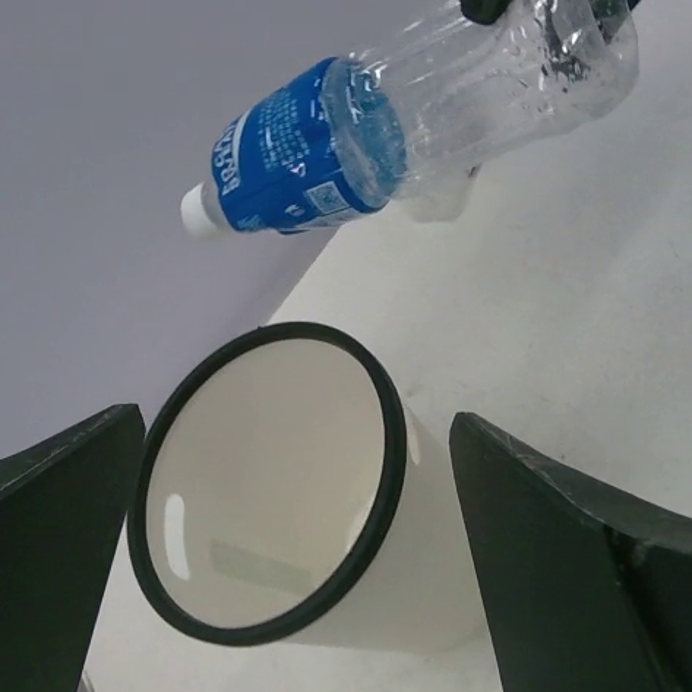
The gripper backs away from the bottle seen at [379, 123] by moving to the left.
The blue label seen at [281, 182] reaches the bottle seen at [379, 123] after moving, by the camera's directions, 4cm right, 2cm up and 1cm back.
